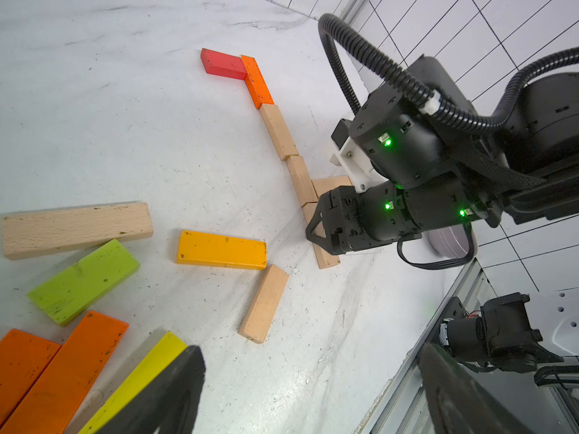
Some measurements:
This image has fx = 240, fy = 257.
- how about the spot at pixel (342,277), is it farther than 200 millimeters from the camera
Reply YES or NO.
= YES
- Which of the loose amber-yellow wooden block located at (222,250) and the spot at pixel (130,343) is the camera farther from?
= loose amber-yellow wooden block located at (222,250)
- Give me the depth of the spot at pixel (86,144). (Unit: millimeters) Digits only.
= 246
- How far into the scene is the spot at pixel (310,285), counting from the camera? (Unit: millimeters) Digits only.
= 316
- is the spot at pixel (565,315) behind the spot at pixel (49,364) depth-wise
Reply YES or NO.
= YES
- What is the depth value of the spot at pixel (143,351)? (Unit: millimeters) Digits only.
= 208
